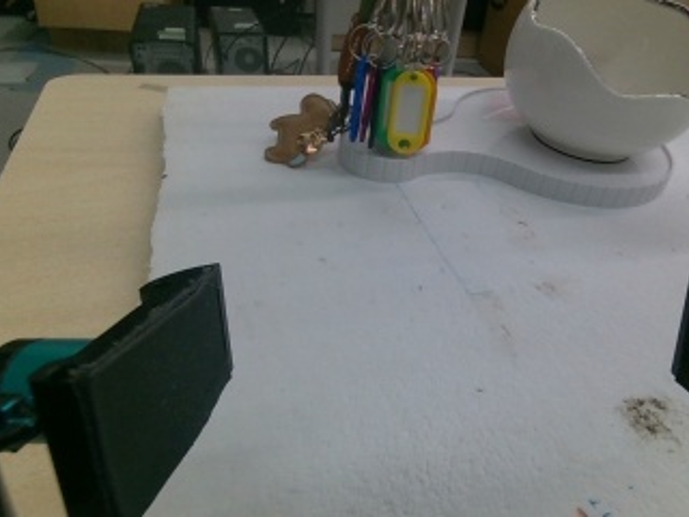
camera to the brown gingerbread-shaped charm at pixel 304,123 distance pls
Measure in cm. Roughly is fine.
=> around 30 centimetres
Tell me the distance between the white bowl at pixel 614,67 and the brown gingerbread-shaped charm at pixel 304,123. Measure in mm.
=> around 243 millimetres
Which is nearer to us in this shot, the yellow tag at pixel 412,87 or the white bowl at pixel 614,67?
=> the yellow tag
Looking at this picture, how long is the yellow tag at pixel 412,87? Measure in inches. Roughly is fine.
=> around 2 inches
